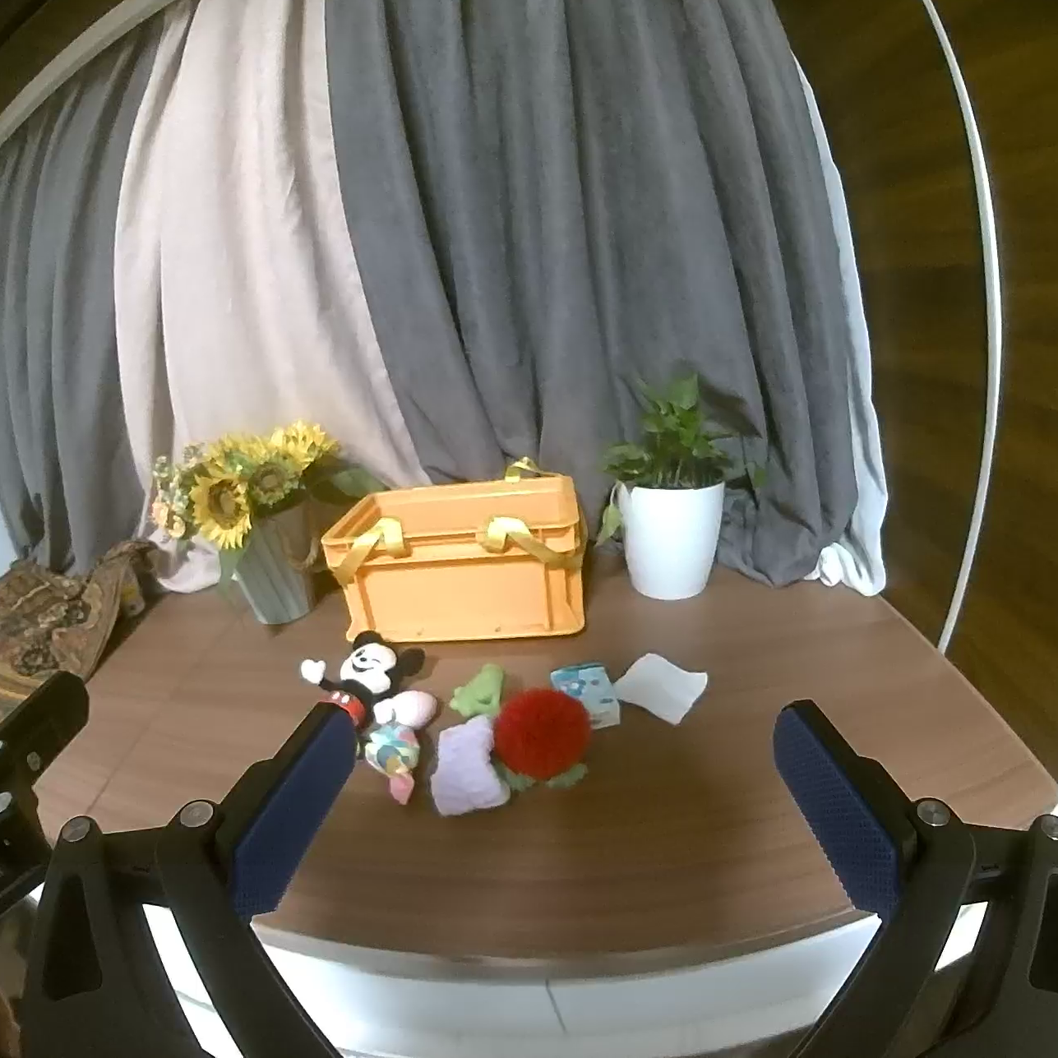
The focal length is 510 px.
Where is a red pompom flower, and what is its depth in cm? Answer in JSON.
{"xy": [542, 730], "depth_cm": 36.9}
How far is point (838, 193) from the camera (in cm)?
48.4
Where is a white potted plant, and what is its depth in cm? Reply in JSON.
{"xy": [672, 524], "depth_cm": 59.2}
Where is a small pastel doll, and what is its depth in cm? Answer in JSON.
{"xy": [397, 742], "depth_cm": 38.1}
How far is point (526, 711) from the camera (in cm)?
37.9
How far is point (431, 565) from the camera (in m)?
0.541
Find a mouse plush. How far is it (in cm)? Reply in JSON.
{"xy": [368, 672], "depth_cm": 46.4}
